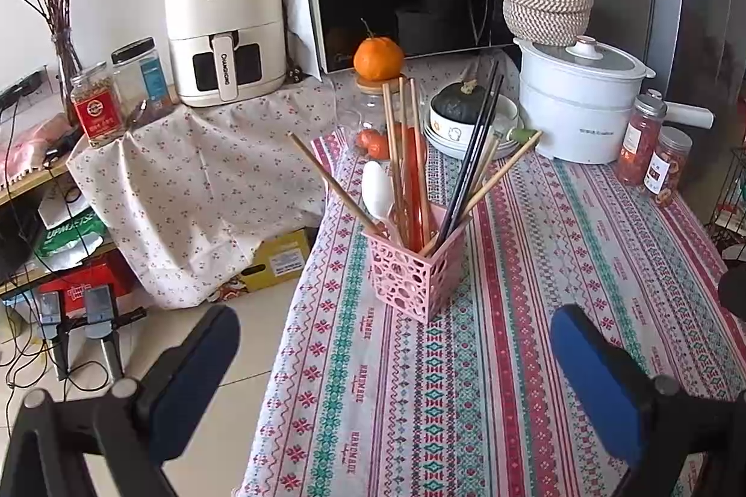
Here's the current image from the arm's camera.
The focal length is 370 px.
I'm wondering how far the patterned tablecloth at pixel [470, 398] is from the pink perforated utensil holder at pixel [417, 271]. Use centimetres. approx 12.8 centimetres
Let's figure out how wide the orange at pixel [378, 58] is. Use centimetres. Something like 7.8 centimetres.
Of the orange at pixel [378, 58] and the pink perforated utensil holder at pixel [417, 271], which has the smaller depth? It looks like the pink perforated utensil holder is nearer.
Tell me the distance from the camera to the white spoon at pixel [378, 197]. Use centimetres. It's roughly 33.4 centimetres from the lens.
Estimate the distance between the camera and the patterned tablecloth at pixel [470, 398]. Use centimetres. I'd estimate 29.5 centimetres.
